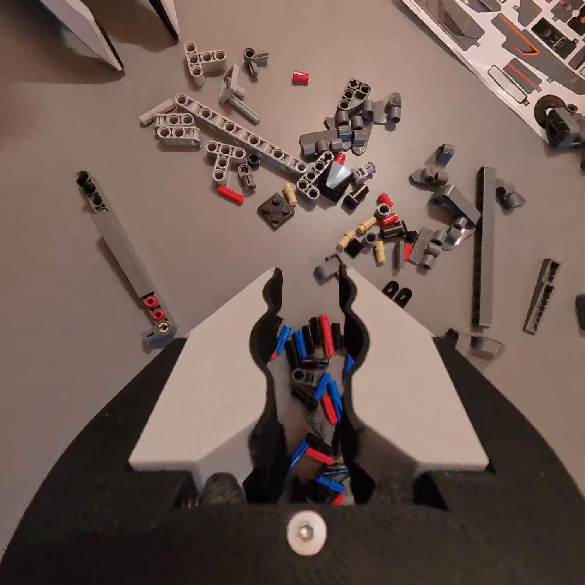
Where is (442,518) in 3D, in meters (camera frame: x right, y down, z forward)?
(0.023, 0.035, 0.049)

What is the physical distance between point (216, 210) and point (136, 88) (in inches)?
3.54

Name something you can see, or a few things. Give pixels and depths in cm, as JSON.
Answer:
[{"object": "wedge", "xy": [541, 294], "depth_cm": 19.5}, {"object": "sticker sheet", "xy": [537, 0], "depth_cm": 23.4}, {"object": "long dark beam", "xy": [483, 245], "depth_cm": 19.7}]

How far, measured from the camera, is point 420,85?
221 millimetres

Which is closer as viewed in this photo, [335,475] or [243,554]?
[243,554]

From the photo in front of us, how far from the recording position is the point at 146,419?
0.071 metres

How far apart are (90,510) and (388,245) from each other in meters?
0.185

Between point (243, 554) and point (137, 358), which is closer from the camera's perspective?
point (243, 554)

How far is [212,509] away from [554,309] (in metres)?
0.232

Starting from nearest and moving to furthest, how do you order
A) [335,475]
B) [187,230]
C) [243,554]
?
[243,554]
[335,475]
[187,230]

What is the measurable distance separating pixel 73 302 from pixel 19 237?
0.047m

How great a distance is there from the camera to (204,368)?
8.4cm

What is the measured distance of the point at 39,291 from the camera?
0.620ft

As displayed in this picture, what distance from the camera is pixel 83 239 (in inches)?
7.67

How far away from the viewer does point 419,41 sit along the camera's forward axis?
0.745 ft

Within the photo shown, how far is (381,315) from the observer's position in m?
0.101

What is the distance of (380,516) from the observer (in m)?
0.049

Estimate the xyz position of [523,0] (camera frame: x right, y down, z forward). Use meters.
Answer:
(0.164, -0.206, 0.234)
